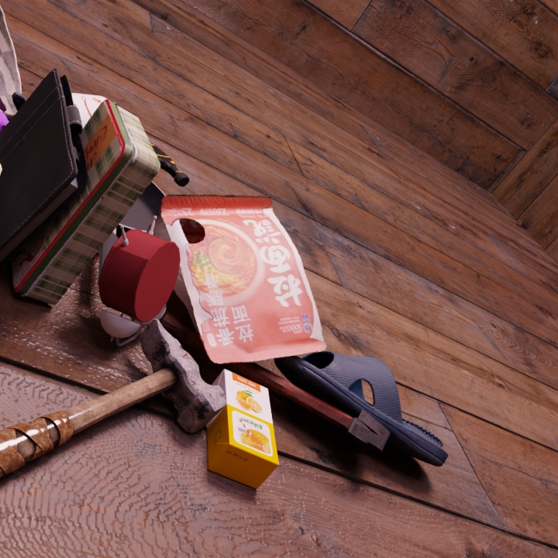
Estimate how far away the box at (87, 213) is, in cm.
74.7
